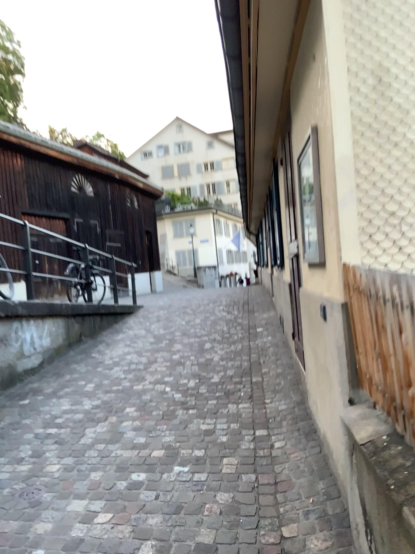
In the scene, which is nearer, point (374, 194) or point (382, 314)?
point (382, 314)

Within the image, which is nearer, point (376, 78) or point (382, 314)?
point (382, 314)

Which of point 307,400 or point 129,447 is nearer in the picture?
point 129,447

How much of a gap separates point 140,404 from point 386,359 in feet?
9.28

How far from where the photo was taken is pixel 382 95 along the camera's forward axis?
6.46ft

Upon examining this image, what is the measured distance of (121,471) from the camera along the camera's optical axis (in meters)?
2.84

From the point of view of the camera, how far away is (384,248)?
1.99 meters

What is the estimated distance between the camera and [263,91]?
13.0ft

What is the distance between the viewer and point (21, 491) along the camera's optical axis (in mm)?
2705

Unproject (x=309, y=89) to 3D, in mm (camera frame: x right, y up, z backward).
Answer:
(560, 993, -2529)

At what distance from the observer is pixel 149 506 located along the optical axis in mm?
2459

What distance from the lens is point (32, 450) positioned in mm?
3240

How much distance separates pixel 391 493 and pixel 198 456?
1.83 metres

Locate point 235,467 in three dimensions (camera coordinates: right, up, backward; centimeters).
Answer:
(17, -118, -278)

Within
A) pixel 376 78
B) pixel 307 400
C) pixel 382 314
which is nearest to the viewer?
pixel 382 314

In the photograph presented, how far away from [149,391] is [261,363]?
1303 mm

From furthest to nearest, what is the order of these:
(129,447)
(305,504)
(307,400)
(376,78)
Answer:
(307,400) > (129,447) > (305,504) > (376,78)

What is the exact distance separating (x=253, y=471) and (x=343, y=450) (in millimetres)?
973

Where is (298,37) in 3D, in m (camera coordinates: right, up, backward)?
(0.56, 1.42, -2.81)

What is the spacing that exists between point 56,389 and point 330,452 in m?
3.11

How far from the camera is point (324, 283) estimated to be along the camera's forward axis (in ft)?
8.59

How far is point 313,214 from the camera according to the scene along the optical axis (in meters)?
2.66

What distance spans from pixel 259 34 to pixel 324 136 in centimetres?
103
